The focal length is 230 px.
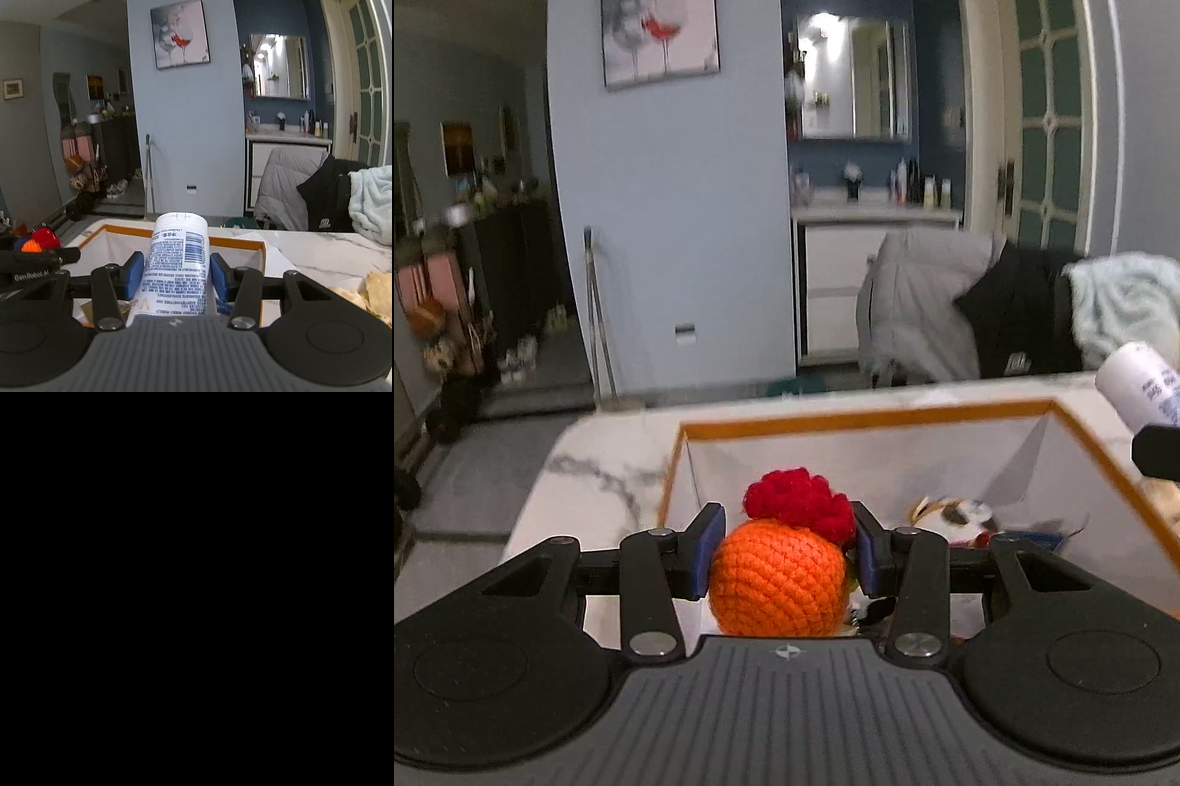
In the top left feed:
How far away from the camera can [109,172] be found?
8.684 ft

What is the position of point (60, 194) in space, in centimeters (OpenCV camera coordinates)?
(-149.4, -3.4, 219.0)

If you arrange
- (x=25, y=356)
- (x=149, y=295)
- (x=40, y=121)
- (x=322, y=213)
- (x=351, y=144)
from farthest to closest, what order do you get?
(x=40, y=121) → (x=351, y=144) → (x=322, y=213) → (x=149, y=295) → (x=25, y=356)

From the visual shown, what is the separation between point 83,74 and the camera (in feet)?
7.75

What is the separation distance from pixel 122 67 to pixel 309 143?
9.696ft

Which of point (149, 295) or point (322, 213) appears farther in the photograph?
point (322, 213)

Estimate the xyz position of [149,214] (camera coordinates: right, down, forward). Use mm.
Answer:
(-409, 158, 1968)

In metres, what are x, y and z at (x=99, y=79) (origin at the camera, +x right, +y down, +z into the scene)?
(-1.299, -1.636, 2.655)

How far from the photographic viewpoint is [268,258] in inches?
16.66

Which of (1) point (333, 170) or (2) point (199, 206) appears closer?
(1) point (333, 170)

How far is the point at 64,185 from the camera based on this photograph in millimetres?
2252

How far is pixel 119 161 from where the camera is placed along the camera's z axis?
284.3 cm

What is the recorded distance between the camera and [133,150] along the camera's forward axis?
3.07m

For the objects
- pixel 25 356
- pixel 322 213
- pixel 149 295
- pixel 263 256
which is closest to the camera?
pixel 25 356

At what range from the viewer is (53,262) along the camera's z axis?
0.17 metres

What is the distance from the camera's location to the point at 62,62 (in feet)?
6.61

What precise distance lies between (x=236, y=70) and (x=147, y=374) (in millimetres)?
1840

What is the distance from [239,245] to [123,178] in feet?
9.14

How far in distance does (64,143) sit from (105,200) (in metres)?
0.86

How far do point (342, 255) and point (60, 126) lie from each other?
2.70m

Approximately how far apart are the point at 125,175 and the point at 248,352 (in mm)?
3074

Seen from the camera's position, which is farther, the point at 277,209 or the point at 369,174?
the point at 277,209

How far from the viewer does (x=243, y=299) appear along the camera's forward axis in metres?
0.07
